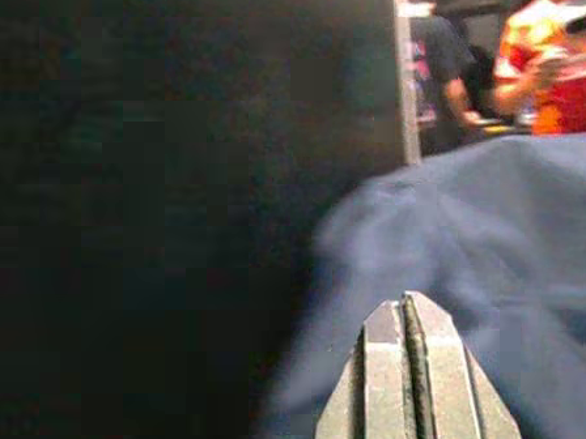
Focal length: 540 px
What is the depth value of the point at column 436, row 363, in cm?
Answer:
7.7 cm
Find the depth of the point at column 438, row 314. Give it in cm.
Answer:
9.0 cm
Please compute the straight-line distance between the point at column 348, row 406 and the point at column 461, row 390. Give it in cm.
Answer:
1.6 cm
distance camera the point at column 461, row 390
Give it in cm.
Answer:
7.3 cm
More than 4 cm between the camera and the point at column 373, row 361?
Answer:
yes
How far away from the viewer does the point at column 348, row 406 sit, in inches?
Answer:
2.9 in
